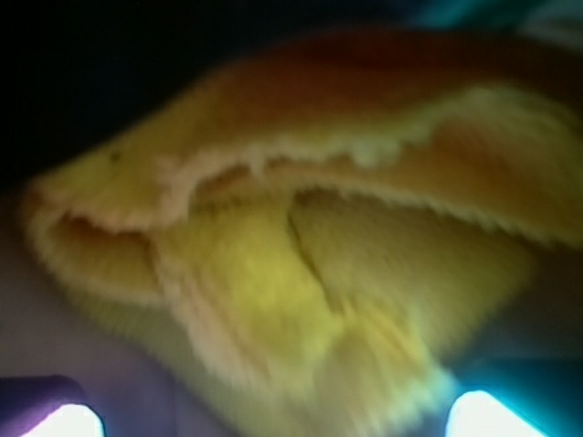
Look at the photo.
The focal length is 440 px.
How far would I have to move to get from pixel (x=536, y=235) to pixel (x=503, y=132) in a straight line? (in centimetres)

2.0 cm

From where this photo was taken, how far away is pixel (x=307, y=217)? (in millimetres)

Looks like 85 mm.

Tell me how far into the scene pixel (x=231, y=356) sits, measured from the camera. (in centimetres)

About 7.7 cm.

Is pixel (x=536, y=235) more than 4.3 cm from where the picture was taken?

yes

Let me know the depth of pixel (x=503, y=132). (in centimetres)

It's roughly 8.2 cm from the lens.

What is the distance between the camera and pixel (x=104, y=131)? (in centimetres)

Pixel (x=104, y=131) sits about 8.3 cm away.

